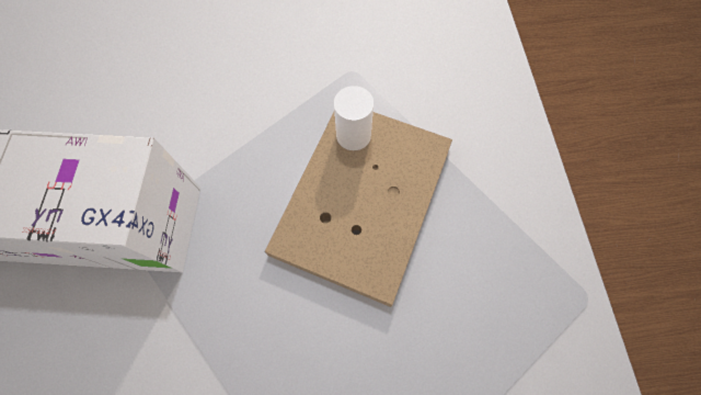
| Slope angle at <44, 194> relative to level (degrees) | 0° |
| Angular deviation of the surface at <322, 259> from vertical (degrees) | 90° |
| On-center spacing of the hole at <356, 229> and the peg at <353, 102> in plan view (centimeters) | 10 cm |
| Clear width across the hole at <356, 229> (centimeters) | 1 cm |
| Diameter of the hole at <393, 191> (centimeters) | 1 cm |
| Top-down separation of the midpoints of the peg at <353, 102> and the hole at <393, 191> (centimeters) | 7 cm |
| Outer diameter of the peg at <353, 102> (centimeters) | 3 cm |
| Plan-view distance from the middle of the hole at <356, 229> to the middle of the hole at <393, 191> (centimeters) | 5 cm |
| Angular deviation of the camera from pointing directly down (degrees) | 21° |
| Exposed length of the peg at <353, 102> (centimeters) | 6 cm |
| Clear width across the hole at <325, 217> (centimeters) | 1 cm |
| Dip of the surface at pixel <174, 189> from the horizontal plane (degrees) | 90° |
